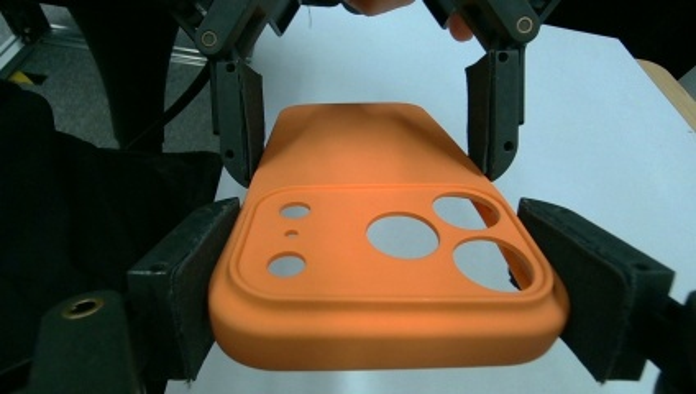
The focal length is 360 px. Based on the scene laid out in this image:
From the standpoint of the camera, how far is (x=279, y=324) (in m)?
0.061

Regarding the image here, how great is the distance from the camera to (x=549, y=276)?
69 mm

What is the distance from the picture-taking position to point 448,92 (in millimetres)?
361

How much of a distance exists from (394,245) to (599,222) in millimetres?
186

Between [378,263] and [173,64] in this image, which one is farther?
[173,64]

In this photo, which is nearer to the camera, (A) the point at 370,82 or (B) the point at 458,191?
(B) the point at 458,191

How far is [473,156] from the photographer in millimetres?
123

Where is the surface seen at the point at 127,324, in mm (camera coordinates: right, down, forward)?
(-34, 20, 54)

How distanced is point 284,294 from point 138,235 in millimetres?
263

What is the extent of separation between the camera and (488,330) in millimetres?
63

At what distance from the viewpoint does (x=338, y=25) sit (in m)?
0.396

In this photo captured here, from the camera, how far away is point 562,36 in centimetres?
49.5

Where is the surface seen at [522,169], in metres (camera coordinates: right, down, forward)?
(0.155, -0.023, 0.314)

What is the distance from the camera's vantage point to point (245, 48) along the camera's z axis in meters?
0.127

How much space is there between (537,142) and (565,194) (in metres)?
0.063

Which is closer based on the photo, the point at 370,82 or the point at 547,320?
the point at 547,320

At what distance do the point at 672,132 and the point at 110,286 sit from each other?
56.4cm
